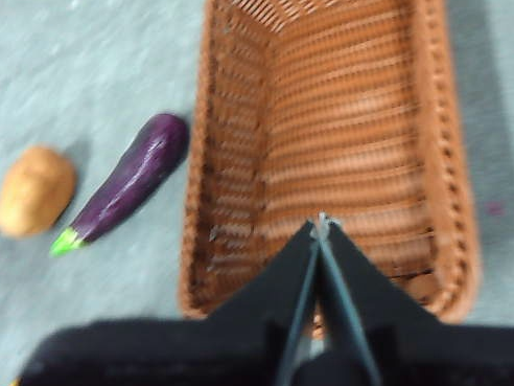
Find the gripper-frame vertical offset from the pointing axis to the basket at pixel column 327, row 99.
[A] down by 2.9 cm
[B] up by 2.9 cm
A
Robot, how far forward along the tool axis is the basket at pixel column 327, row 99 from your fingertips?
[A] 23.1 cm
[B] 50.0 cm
A
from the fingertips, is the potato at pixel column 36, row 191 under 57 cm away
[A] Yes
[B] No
A
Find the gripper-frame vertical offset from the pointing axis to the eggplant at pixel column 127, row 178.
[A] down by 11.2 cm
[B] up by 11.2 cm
A
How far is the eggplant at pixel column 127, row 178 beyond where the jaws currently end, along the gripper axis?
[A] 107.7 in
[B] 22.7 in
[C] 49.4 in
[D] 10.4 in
D
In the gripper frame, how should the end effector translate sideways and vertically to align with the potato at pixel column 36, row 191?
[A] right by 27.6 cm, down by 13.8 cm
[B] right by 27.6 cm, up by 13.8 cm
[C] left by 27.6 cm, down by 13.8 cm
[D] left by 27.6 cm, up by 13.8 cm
C
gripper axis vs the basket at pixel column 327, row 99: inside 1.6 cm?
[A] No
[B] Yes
A
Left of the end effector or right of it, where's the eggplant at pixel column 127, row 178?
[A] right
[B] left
B
